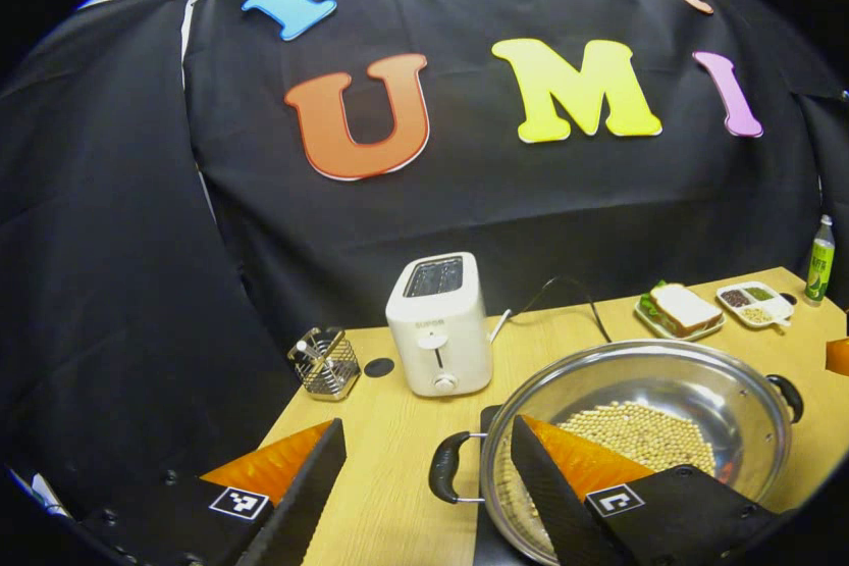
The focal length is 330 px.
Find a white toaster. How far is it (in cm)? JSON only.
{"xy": [433, 305], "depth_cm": 41.3}
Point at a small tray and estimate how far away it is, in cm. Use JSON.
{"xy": [660, 330], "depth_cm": 46.6}
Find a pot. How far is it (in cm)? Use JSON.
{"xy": [678, 376], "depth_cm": 26.7}
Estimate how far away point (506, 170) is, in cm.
60.8
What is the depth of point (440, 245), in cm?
67.5
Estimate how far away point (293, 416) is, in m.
0.45
